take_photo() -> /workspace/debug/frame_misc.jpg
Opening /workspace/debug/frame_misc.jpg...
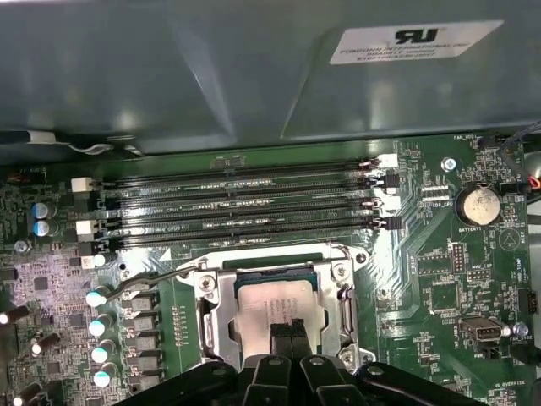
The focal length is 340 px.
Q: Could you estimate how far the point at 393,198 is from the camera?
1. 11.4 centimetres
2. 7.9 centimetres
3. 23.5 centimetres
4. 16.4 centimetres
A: 4
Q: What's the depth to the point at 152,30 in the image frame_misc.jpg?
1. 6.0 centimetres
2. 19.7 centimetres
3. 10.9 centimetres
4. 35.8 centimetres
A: 1
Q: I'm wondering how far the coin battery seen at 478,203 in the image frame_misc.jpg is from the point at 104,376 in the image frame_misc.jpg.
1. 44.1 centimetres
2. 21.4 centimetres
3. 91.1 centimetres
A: 2
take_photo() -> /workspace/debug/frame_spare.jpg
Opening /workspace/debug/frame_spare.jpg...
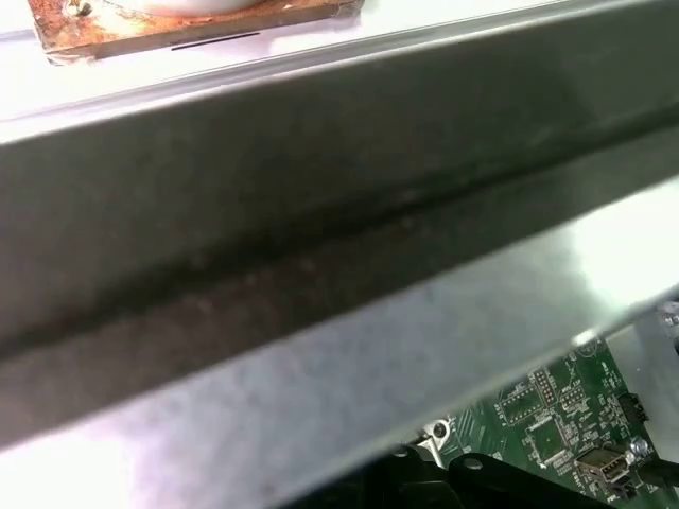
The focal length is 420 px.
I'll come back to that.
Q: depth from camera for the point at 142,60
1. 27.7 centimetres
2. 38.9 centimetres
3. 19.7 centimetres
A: 3
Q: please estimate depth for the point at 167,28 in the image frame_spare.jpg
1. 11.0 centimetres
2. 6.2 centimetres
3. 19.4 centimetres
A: 3
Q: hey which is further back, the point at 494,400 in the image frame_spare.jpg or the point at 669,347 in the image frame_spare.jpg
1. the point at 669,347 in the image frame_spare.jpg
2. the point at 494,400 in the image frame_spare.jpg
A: 1
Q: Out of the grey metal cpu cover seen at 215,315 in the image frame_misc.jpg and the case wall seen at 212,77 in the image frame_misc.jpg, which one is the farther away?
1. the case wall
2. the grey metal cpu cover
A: 2
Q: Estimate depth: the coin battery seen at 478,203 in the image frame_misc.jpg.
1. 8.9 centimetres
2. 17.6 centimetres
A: 2
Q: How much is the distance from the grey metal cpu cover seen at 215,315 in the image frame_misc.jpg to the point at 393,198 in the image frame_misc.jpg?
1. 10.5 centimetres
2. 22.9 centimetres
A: 1
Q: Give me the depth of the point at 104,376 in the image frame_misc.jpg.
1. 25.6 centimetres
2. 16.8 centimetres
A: 2
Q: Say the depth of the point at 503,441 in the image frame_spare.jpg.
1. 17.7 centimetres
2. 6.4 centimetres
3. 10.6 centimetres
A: 1
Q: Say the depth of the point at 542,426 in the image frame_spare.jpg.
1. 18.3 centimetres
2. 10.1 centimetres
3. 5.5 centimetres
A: 1
